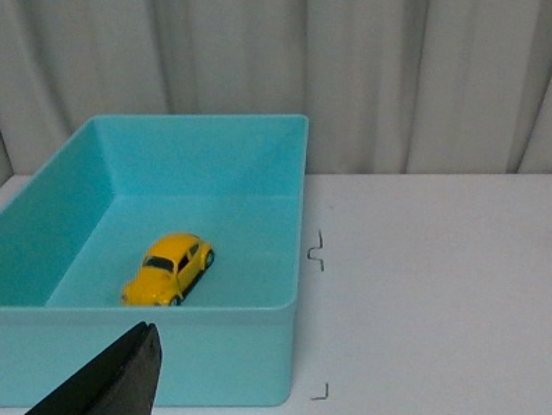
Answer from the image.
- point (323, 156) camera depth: 65 centimetres
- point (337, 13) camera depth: 56 centimetres
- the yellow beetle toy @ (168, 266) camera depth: 47 centimetres
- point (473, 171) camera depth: 65 centimetres
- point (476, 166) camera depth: 64 centimetres
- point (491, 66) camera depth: 58 centimetres
